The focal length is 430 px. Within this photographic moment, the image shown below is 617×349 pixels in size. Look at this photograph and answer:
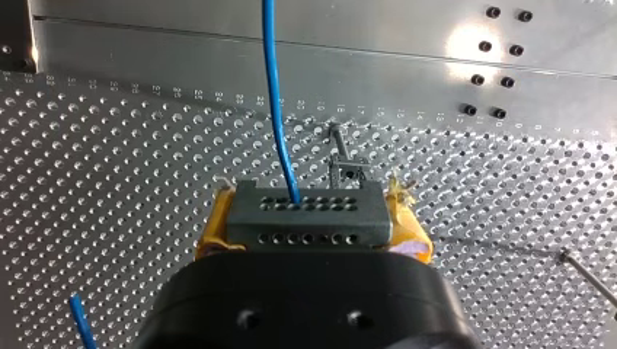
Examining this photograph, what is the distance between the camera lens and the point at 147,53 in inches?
16.02

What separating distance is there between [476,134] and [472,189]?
6.2cm

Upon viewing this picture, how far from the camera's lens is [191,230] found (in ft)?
1.567

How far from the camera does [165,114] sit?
0.428 meters

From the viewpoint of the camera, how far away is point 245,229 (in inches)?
4.48

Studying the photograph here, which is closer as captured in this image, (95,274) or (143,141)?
(143,141)

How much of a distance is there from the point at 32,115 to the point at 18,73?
41 millimetres

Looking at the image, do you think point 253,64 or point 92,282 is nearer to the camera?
point 253,64

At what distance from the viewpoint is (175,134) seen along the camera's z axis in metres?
0.437

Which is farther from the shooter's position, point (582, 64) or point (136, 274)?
point (136, 274)

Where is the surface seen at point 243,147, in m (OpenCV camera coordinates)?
(-0.065, -0.032, 0.443)

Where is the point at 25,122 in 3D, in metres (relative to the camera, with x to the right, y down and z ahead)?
(-0.276, -0.055, 0.428)

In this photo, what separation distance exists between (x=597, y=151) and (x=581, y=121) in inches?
1.61

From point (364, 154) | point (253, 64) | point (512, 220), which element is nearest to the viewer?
point (253, 64)

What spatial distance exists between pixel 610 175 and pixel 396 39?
27.6 centimetres

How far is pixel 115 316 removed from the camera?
517 mm

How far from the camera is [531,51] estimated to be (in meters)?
0.415

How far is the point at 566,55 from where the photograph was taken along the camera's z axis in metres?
0.417

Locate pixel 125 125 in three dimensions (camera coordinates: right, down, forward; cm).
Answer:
(-17.9, -5.3, 43.2)

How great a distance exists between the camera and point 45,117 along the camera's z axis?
0.427 metres

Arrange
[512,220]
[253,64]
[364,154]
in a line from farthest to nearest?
[512,220] → [364,154] → [253,64]

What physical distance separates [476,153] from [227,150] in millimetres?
257

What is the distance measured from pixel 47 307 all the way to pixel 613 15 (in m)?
0.670
